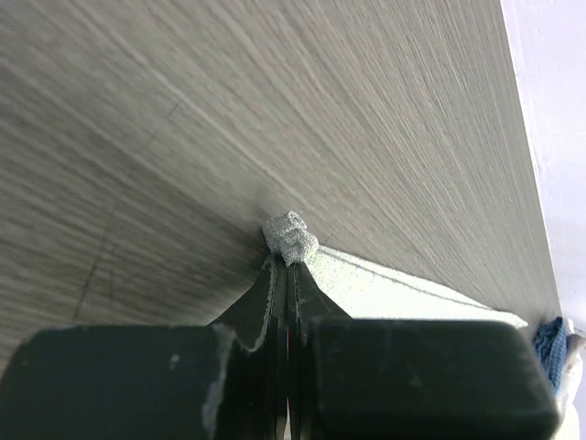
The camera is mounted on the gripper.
As far as I can tell, point column 440, row 203 is 0.25m from the camera.
Of point column 319, row 152 and point column 203, row 69, the more distant from the viewpoint is point column 319, row 152.
In the depth comparison of point column 273, row 159 and point column 157, row 318, the closer one is point column 157, row 318.
